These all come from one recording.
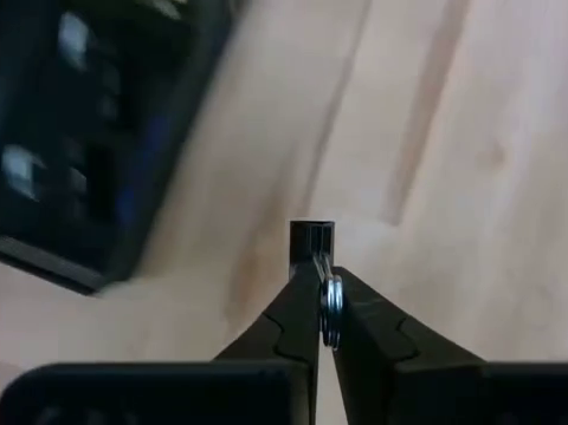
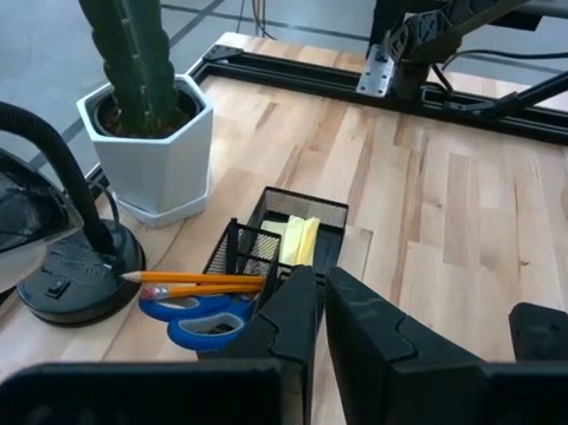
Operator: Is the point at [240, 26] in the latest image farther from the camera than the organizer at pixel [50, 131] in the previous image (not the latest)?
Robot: Yes
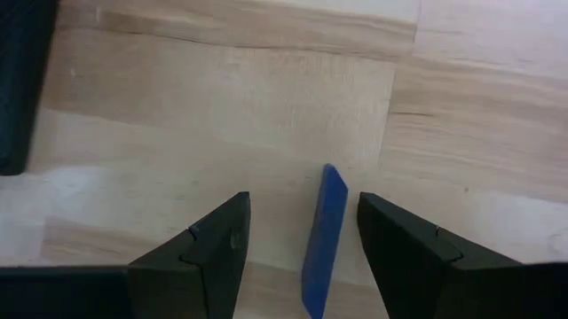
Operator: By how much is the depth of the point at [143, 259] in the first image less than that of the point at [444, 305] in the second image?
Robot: 24.3 centimeters
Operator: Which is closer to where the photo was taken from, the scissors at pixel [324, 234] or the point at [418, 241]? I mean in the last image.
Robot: The point at [418, 241]
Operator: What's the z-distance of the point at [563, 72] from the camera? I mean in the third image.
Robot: 9.8 centimeters
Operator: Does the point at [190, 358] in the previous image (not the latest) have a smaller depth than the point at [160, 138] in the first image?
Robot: No
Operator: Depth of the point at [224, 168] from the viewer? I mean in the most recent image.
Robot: 11.0 centimeters
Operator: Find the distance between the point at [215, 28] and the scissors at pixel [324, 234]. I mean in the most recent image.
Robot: 8.6 centimeters
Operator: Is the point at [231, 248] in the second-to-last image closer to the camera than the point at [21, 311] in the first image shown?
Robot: No
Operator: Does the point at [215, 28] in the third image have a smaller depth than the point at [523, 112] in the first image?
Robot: Yes
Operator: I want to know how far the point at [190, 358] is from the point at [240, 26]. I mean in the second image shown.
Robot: 269.7 centimeters
